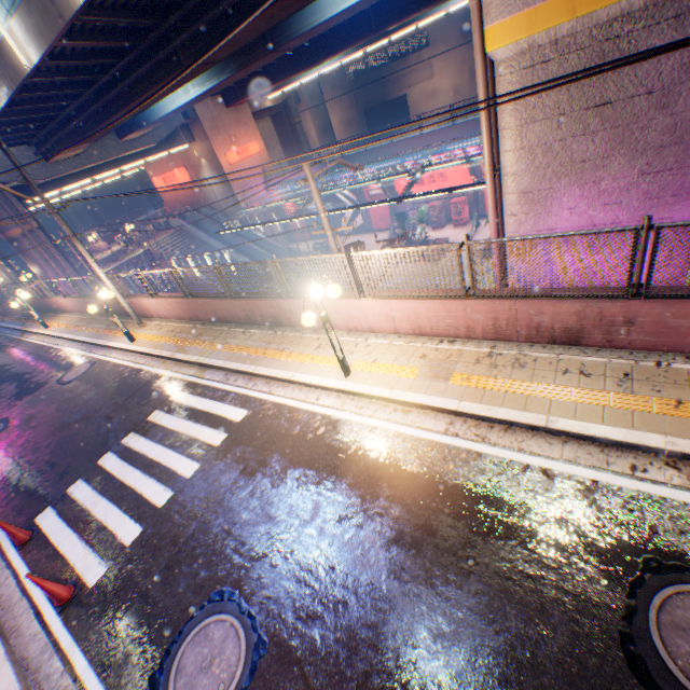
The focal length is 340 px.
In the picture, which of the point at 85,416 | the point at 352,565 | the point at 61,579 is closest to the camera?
the point at 352,565

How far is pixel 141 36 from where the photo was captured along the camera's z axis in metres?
13.4

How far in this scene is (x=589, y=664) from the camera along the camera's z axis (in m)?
3.41

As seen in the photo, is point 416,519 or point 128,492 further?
point 128,492

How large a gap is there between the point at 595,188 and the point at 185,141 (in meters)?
35.5

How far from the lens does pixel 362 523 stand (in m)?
5.26

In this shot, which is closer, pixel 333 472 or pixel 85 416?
pixel 333 472

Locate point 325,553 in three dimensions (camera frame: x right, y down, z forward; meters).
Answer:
(-0.29, 3.07, 5.08)

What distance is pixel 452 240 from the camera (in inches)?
1052

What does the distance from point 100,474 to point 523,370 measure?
31.6 feet

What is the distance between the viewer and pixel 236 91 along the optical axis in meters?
31.0

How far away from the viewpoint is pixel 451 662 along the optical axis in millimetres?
3738

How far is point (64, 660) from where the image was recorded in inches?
199

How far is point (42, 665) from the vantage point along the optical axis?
16.6ft

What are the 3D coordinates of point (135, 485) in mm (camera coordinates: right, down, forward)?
(-4575, 3070, 7527)

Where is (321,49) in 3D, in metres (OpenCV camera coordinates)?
(-1.72, -21.90, 25.53)

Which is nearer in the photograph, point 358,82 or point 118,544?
point 118,544

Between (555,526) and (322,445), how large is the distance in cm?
391

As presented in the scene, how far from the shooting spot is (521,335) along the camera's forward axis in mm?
6797

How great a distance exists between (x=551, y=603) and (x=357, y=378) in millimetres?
4821

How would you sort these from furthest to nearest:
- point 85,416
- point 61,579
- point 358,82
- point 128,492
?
point 358,82, point 85,416, point 128,492, point 61,579

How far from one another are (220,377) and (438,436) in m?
6.56

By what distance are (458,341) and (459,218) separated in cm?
2385
